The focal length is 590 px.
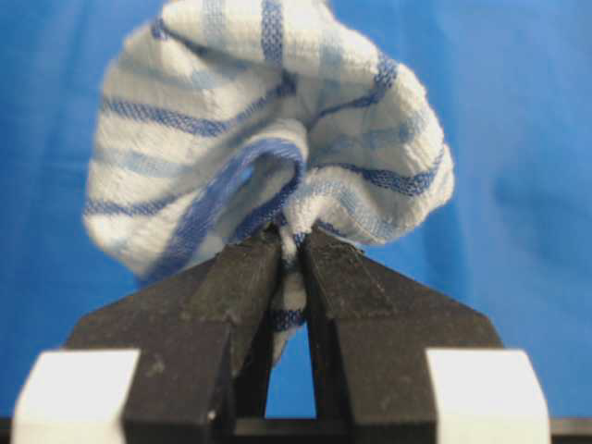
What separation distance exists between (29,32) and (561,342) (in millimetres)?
488

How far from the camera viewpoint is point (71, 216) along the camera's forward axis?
426 mm

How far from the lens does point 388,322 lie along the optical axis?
9.1cm

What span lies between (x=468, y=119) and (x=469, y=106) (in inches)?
0.52

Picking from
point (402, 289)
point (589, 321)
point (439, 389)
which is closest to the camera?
point (439, 389)

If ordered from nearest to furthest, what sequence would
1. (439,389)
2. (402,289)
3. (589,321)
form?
(439,389)
(402,289)
(589,321)

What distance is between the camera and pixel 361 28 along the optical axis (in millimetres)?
525

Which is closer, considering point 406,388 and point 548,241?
point 406,388

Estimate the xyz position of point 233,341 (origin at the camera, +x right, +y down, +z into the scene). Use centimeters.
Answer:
(-0.8, 1.9, 9.0)

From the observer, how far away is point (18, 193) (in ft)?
1.420

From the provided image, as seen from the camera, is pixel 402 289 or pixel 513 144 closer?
pixel 402 289

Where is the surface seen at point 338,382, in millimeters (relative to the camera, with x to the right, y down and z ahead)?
(8, 24, 87)

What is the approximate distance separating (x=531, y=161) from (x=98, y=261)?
340 millimetres

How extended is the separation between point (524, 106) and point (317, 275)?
1.436 feet

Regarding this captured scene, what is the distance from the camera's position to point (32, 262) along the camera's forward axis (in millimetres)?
408

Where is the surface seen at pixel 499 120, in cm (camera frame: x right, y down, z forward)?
(17.7, -8.0, 48.5)

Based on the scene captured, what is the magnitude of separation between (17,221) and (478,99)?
0.376 m

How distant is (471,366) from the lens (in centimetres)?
7.6

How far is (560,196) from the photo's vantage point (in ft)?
1.491

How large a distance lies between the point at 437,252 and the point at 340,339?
35.3 cm

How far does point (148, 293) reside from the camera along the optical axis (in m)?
0.106

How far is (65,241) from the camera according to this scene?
16.41 inches

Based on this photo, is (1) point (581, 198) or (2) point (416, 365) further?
(1) point (581, 198)
